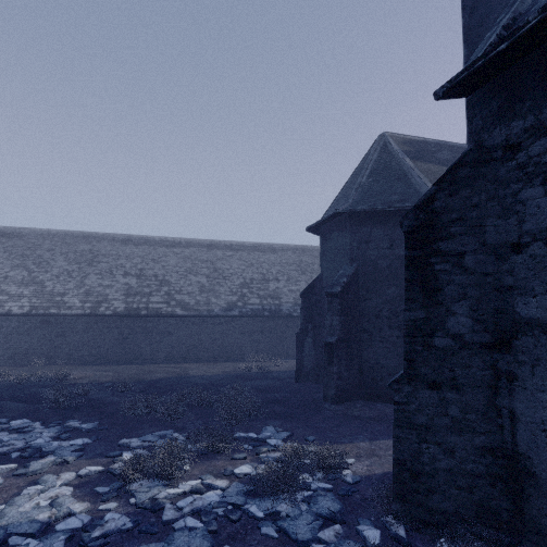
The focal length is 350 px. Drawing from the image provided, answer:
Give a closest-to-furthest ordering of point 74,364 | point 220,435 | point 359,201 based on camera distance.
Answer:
point 220,435 → point 359,201 → point 74,364

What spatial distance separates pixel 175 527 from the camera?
17.9 ft

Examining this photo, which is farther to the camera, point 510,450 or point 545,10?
point 510,450

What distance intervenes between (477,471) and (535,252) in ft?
11.0

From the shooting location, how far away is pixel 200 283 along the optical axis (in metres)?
25.1

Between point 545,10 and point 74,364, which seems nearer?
point 545,10

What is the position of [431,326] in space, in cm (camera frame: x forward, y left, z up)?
(579, -258, -86)

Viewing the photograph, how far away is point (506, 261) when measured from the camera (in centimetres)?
539

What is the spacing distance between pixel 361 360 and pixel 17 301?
1972 cm

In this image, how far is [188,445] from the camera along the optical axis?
8.61 meters

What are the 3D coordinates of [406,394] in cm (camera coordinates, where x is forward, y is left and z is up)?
(585, -218, -197)

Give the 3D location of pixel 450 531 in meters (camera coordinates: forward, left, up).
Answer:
(5.44, -2.66, -3.86)

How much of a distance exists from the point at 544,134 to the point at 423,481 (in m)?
5.46

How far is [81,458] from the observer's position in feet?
26.1

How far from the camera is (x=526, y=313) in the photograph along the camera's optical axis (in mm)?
5066

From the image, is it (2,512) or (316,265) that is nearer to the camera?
(2,512)

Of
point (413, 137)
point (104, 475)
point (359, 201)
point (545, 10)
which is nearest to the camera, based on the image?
point (545, 10)

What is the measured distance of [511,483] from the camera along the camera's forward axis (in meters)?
5.21

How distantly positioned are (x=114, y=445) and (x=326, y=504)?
18.0 feet

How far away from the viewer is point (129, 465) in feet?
22.8

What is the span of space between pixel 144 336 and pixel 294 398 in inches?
473

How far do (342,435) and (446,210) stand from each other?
6.78 meters

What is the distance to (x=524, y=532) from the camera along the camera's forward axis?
5.04 meters
